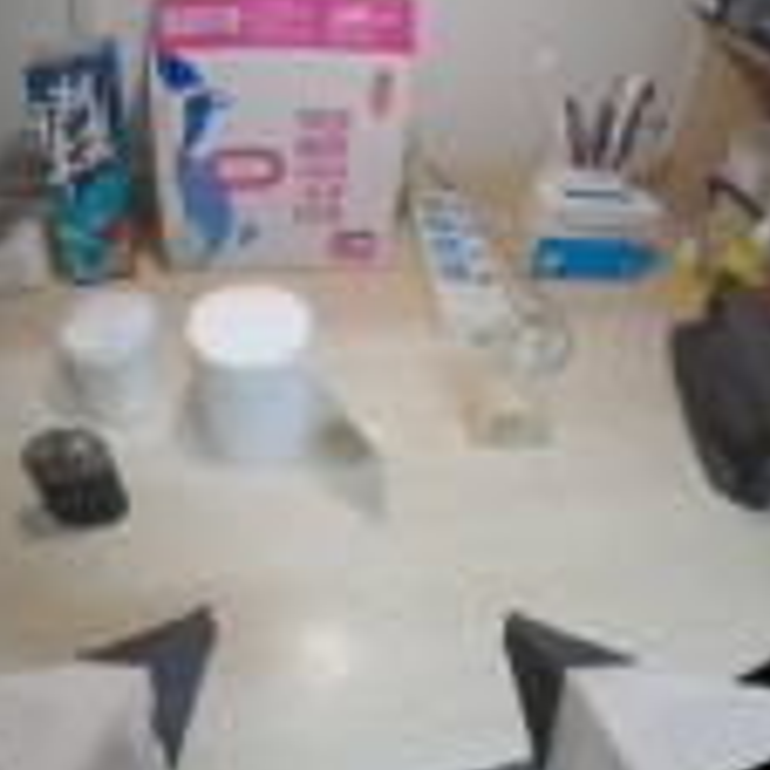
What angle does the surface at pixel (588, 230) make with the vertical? 0°
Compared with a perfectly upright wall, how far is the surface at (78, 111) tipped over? 0°
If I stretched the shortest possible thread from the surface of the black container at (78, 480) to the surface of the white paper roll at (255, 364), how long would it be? 7 centimetres
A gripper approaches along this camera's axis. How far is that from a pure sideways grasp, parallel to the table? 47°
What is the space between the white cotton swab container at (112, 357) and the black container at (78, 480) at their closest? 7 centimetres
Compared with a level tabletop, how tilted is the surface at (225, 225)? 90°
